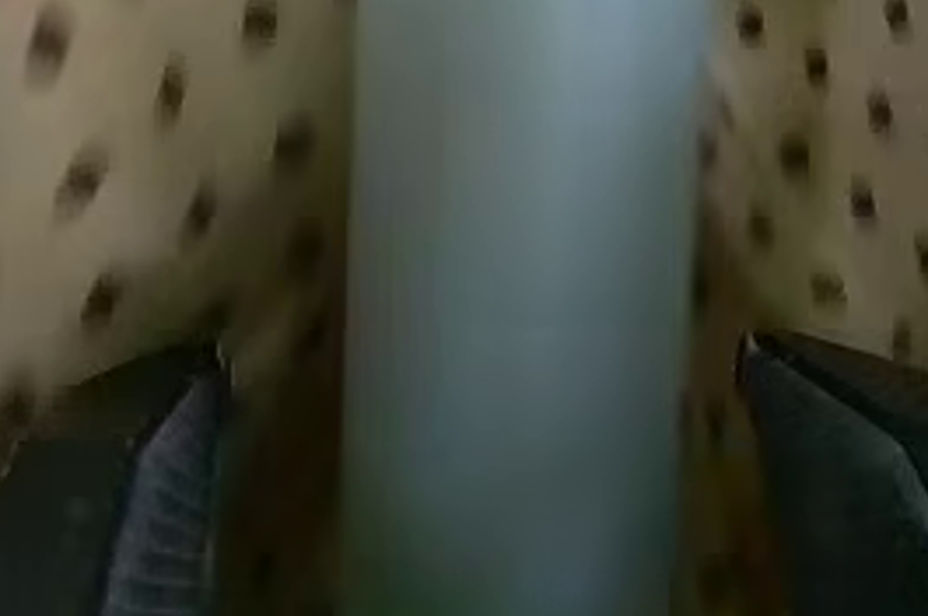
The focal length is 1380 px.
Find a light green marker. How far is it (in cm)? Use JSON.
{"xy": [516, 313], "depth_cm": 8.8}
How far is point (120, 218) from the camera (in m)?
0.091
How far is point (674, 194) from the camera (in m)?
0.094
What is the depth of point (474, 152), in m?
0.089
